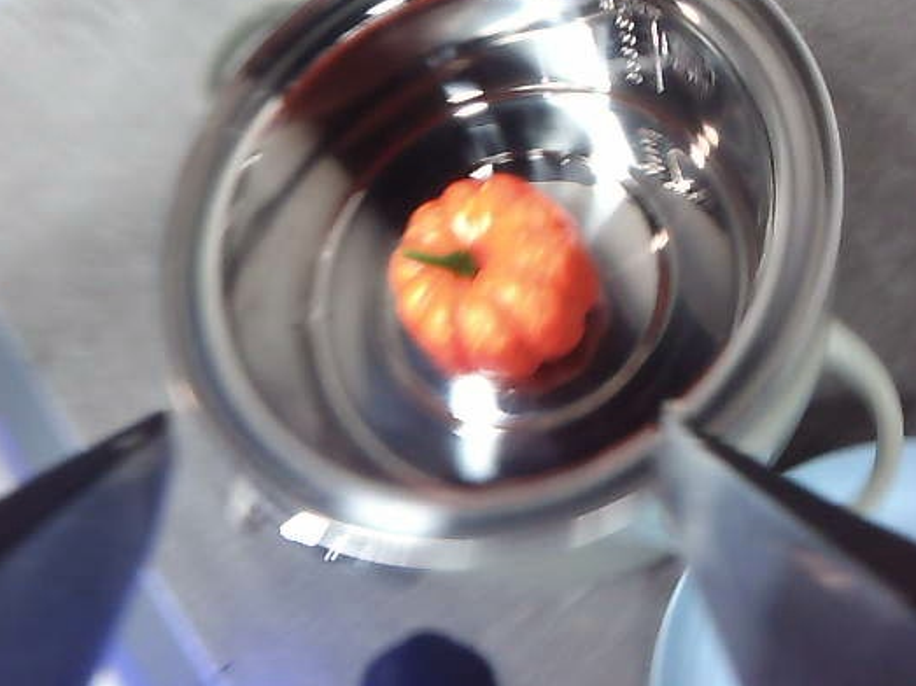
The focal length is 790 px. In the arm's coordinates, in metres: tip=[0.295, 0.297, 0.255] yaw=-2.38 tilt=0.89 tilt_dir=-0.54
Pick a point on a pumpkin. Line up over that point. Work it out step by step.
Pumpkin: pixel (496, 277)
Spot straight below the gripper: (531, 537)
Offset right in the image ≈ -0.010 m
Offset up in the image ≈ 0.095 m
Image right, in the arm's axes = (cos(yaw), sin(yaw)) = (cos(-2.38), sin(-2.38)) = (-0.724, -0.690)
Image up, in the arm's axes = (-sin(yaw), cos(yaw)) = (0.690, -0.724)
Move = offset right · image right + offset up · image up = -0.010 · (-0.724, -0.690) + 0.095 · (0.690, -0.724) = (0.073, -0.062) m
New position = tip + move = (0.295, 0.297) + (0.073, -0.062) = (0.368, 0.235) m
Distance to move = √(0.073² + (-0.062)²) = 0.096 m
Lined up to begin with (within 0.02 m)? 0.096 ≥ 0.02, so no
